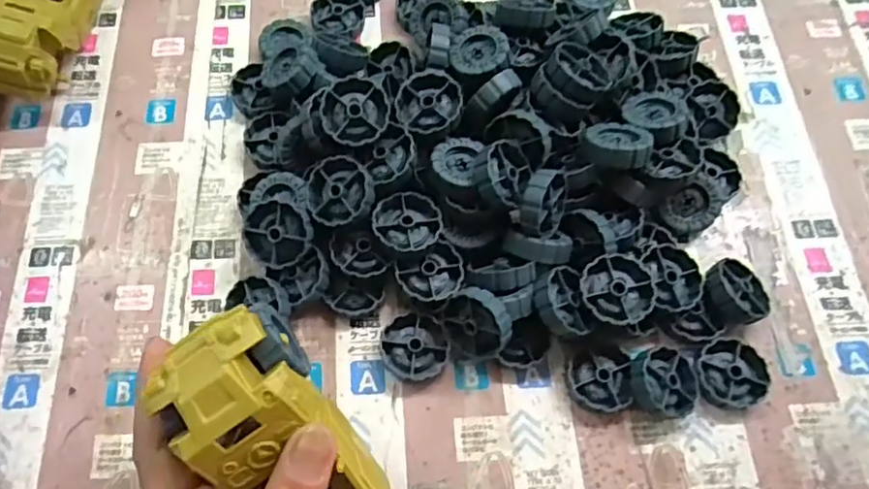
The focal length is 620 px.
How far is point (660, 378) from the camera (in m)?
0.338
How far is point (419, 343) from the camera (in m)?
0.350
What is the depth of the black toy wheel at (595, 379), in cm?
35.1
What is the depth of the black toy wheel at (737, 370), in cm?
34.8
